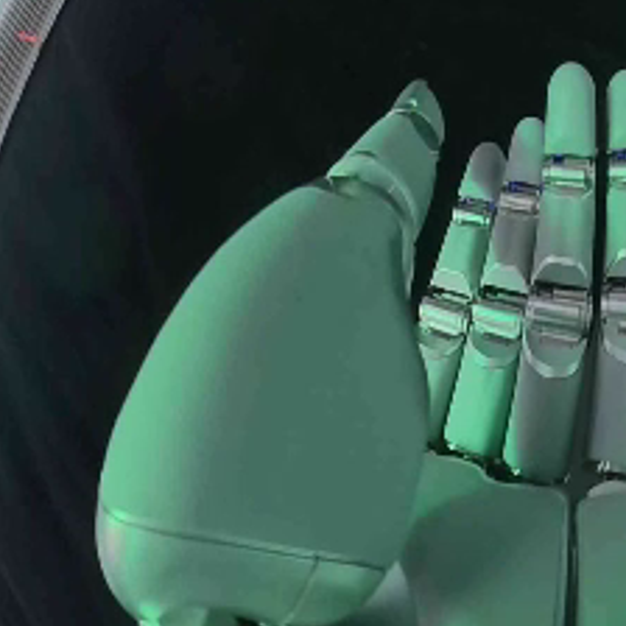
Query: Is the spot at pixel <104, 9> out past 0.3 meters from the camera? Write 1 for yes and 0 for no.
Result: 1
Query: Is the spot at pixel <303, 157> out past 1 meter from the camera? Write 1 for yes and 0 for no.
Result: 0
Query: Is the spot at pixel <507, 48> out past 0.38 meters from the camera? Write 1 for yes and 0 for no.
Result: 1
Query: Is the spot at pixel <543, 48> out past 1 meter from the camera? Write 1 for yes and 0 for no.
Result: 0
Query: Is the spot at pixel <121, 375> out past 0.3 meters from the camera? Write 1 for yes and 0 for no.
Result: 1
